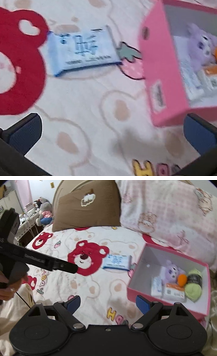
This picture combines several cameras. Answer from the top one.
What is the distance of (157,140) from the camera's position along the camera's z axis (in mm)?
378

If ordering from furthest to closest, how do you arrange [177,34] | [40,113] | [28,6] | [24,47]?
[177,34] > [28,6] > [24,47] > [40,113]

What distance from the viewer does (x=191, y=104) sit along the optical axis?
0.43 meters

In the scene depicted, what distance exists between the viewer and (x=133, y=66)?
0.43 meters

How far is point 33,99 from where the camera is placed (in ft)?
1.14

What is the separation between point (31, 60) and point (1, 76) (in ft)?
0.20

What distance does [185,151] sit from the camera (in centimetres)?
38.3

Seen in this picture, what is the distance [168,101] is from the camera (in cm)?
33.8

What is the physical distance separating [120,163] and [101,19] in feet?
0.91

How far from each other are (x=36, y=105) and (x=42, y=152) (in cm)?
7.5

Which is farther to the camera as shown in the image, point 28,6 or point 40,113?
point 28,6

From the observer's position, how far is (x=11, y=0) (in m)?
0.40

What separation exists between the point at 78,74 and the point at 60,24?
0.353 feet

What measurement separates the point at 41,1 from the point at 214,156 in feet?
1.41

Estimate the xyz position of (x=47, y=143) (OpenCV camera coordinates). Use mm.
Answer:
(-90, 84, 327)

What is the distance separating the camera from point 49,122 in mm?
340

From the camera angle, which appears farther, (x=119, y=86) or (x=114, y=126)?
(x=119, y=86)

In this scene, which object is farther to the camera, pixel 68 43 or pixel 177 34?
pixel 177 34

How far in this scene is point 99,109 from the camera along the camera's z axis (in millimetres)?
374

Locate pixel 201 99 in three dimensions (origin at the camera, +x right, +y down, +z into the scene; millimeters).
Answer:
(184, 26, 431)

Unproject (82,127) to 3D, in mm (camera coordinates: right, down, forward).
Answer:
(-41, 62, 353)

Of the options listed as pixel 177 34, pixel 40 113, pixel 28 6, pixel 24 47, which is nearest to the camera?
pixel 40 113

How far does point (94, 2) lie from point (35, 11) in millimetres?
125
